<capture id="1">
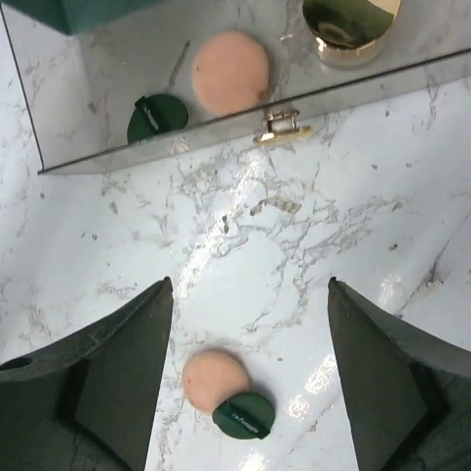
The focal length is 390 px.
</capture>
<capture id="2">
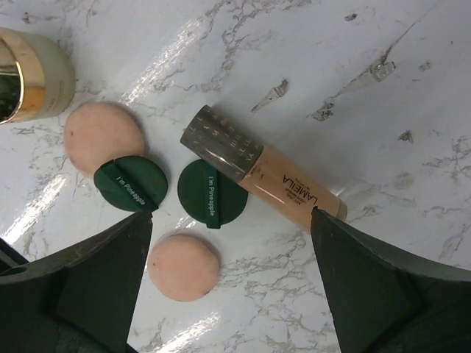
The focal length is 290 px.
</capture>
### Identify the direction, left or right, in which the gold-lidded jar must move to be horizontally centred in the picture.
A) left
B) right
B) right

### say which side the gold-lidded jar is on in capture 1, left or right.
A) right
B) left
A) right

